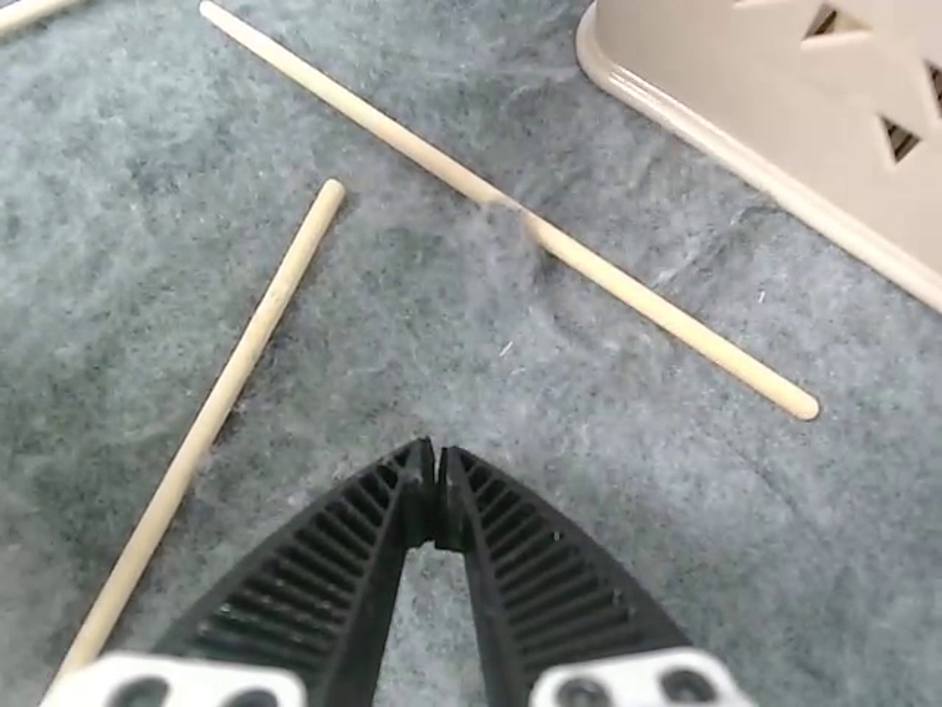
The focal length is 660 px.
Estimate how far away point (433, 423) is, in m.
0.157
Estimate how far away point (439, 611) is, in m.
0.146
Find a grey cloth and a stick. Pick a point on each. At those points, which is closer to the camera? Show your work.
Grey cloth: at (165, 162), depth ≈ 17.9 cm
Stick: at (144, 538), depth ≈ 14.9 cm
Compare the depths: 14.9 < 17.9
Closer: stick
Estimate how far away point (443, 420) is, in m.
0.157
